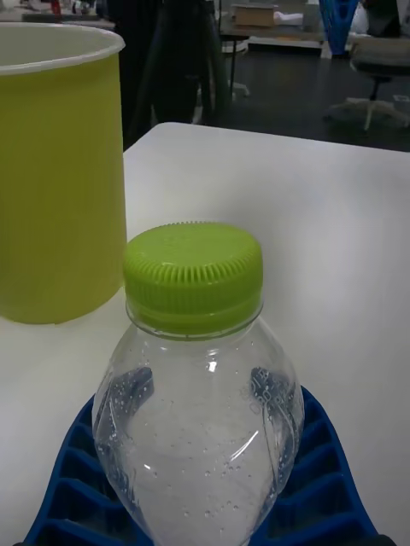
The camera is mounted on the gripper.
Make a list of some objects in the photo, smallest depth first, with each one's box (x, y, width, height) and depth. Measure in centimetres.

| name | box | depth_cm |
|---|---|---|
| yellow-green bucket | [0, 23, 126, 300] | 26.8 |
| cardboard box | [232, 4, 42, 23] | 220.8 |
| office chair | [326, 38, 84, 93] | 256.4 |

